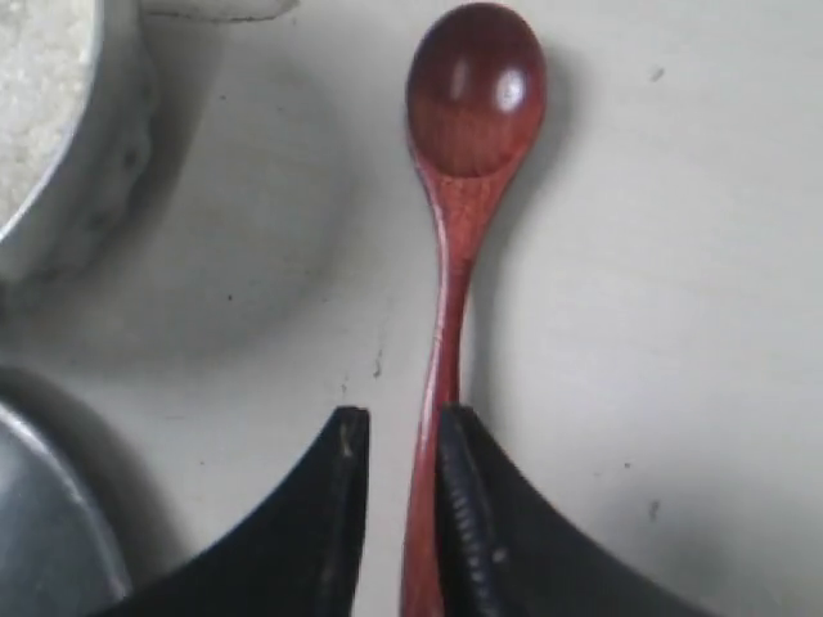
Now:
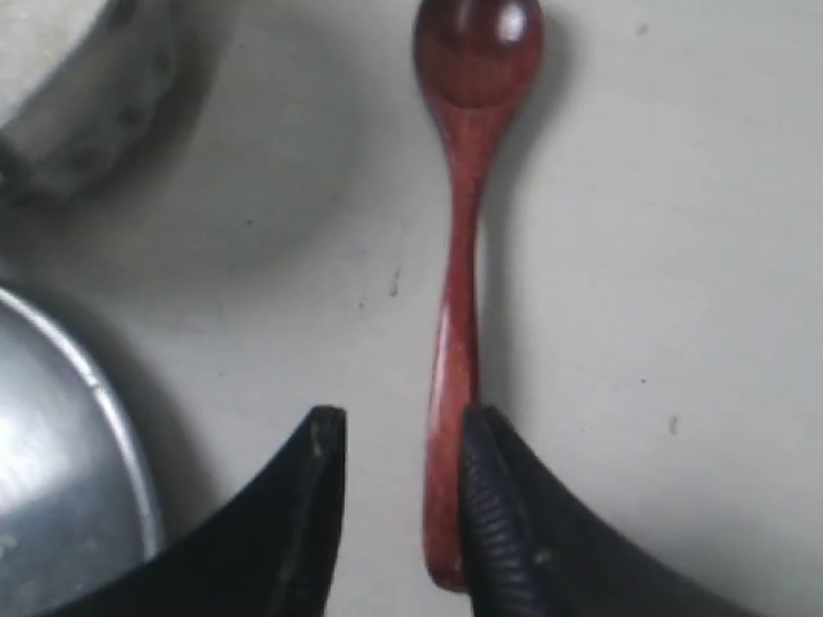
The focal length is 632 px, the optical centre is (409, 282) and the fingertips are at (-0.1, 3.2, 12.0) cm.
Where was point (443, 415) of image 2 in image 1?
[422, 512]
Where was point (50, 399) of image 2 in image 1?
[26, 495]
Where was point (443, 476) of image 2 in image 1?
[419, 577]
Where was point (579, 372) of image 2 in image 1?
[564, 457]
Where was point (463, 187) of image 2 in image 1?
[452, 267]
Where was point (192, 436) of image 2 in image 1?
[173, 524]
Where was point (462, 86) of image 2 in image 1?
[456, 152]
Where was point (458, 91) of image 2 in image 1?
[451, 158]
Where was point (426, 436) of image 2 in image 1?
[404, 539]
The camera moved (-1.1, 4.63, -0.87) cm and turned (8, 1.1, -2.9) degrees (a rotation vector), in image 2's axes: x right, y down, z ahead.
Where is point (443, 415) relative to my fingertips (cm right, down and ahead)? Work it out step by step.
Same point in image 1: (422, 512)
Lens distortion: small
Without the rotation = (422, 512) rotated by (-8, -1.1, 2.9) degrees = (396, 618)
Disparity in y = 618 - 415 = 203 px
Pixels from centre = 618 - 282 = 336 px
Depth = (focal length · move down - pixels from centre · move ahead) / disparity = (632 · 4.63 - 336 · (-0.87)) / 203 = (2926.16 - (-292.32)) / 203 = 3218.48 / 203 = 15.9 cm
Right of the camera = (x - centre x) · depth / focal length = (443 - 409) · 15.9 / 632 = 0.9 cm
Down from the camera = (y - centre y) · depth / focal length = (415 - 282) · 15.9 / 632 = 3.3 cm
From the fingertips = (right, down, depth) - fingertips = (0.9, 3.3, 15.9) - (-0.1, 3.2, 12.0) = (1.0, 0.1, 3.9) cm
Would the fingertips close on that exact spot? no
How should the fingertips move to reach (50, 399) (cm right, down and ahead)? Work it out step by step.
Same point in image 1: (26, 495)
Lens distortion: small
Without the rotation = (26, 495) rotated by (-8, -1.1, 2.9) degrees = (-27, 580)
Disparity in y = 580 - 399 = 181 px
Pixels from centre = 580 - 282 = 298 px
Depth = (focal length · move down - pixels from centre · move ahead) / disparity = (632 · 4.63 - 298 · (-0.87)) / 181 = (2926.16 - (-259.26)) / 181 = 3185.42 / 181 = 17.6 cm
Right of the camera = (x - centre x) · depth / focal length = (50 - 409) · 17.6 / 632 = -10.0 cm
Down from the camera = (y - centre y) · depth / focal length = (399 - 282) · 17.6 / 632 = 3.3 cm
From the fingertips = (right, down, depth) - fingertips = (-10.0, 3.3, 17.6) - (-0.1, 3.2, 12.0) = (-9.9, 0.1, 5.6) cm
Would the fingertips close on that exact spot? no
